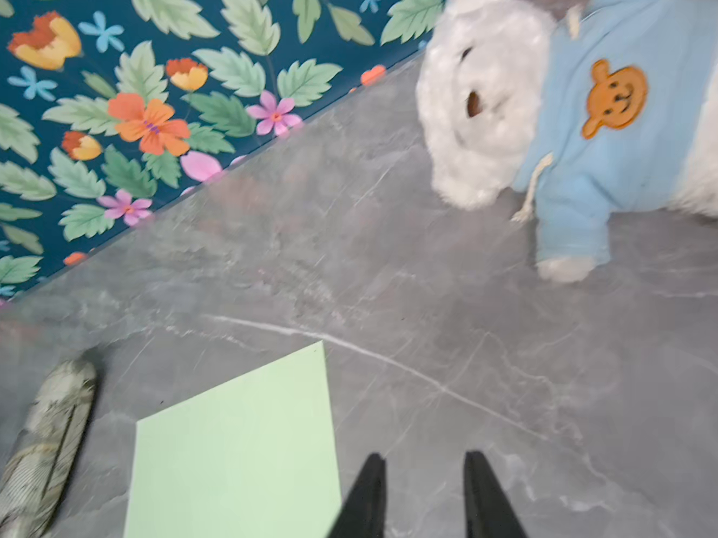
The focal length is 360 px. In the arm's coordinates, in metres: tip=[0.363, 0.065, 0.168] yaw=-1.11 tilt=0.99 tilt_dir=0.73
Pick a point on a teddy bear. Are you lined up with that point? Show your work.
Teddy bear: pixel (610, 118)
Spot straight below the gripper: (512, 469)
Offset right in the image ≈ 0.086 m
Offset up in the image ≈ 0.168 m
Image right, in the arm's axes = (cos(yaw), sin(yaw)) = (cos(-1.11), sin(-1.11)) = (0.445, -0.896)
Image up, in the arm's axes = (-sin(yaw), cos(yaw)) = (0.896, 0.445)
Move = offset right × image right + offset up × image up = 0.086 × (0.445, -0.896) + 0.168 × (0.896, 0.445) = (0.189, -0.002) m
New position = tip + move = (0.363, 0.065) + (0.189, -0.002) = (0.552, 0.063) m
Distance to move = √(0.189² + (-0.002)²) = 0.189 m
Lined up (within 0.02 m)? 0.189 ≥ 0.02, so no
